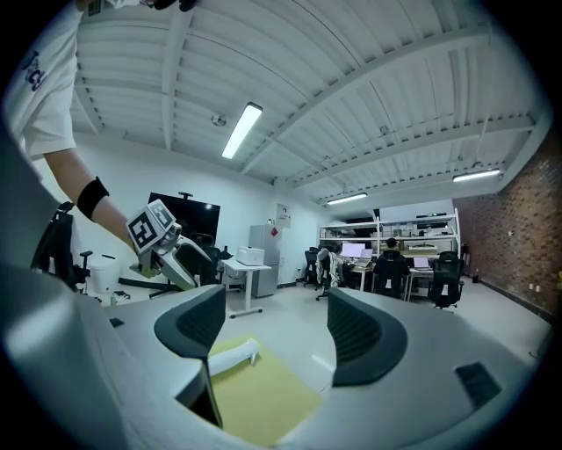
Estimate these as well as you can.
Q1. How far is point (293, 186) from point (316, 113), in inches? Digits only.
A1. 91.9

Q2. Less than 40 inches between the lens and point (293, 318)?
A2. no

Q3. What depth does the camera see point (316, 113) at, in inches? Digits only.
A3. 51.7

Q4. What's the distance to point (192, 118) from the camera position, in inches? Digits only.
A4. 62.3

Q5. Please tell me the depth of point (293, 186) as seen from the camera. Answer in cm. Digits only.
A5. 362.8

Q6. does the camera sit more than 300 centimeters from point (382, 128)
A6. no

